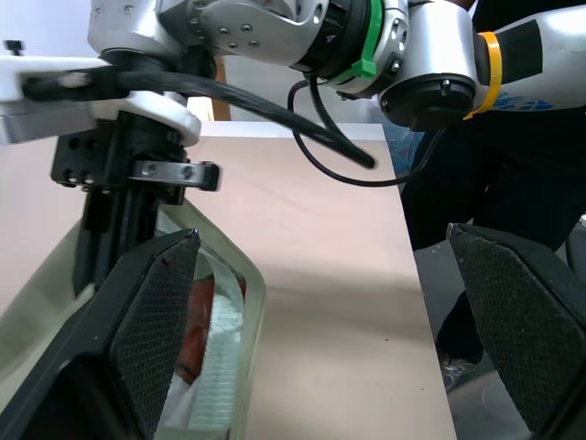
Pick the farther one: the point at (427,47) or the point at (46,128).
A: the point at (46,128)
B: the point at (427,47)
B
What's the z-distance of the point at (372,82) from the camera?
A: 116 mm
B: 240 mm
B
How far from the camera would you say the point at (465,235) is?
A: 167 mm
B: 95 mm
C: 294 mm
B
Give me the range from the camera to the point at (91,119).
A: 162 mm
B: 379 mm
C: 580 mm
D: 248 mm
A
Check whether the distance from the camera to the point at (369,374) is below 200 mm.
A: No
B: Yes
A
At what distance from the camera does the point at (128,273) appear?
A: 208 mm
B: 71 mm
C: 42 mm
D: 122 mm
B
